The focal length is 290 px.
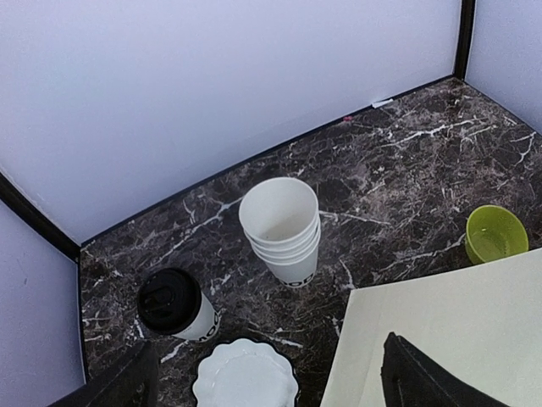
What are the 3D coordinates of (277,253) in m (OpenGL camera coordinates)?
(0.014, -0.052, -0.312)

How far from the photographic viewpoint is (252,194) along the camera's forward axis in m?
0.338

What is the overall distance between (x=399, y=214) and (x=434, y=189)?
9.4 cm

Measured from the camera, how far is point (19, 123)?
0.377 meters

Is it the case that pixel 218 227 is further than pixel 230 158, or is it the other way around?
pixel 230 158

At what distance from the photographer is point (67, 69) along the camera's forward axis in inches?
14.39

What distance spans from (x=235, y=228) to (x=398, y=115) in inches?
17.86

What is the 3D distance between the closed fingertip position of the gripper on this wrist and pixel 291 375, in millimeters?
264

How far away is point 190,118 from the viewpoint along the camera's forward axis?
0.525m

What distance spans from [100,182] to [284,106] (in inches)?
16.40

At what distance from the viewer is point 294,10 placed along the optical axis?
450 millimetres

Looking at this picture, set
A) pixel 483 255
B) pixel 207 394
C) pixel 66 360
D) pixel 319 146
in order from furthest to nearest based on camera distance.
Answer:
pixel 319 146
pixel 66 360
pixel 483 255
pixel 207 394

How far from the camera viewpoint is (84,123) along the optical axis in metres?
0.440

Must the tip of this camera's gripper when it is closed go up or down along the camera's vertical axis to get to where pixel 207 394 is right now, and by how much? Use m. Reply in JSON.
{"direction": "down", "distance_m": 0.196}

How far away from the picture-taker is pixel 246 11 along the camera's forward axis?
0.424 metres

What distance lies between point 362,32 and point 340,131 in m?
0.229

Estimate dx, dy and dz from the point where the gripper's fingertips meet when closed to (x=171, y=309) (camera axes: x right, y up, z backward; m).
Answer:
(-0.110, -0.067, -0.218)

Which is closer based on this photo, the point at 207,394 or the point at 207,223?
the point at 207,394

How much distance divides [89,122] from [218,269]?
350 mm

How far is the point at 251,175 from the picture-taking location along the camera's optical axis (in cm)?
59.1

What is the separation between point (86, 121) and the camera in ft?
1.446

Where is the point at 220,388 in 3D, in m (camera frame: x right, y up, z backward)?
(-0.059, -0.247, -0.335)

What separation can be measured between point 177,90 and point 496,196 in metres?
0.621

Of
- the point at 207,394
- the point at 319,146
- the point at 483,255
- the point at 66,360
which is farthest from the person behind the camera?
the point at 319,146

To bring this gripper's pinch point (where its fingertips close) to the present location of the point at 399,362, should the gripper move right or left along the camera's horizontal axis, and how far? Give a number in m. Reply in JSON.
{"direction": "right", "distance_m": 0.041}

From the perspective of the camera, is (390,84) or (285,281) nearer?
(285,281)

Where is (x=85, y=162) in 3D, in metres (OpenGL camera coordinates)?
(-0.347, 0.083, -0.490)
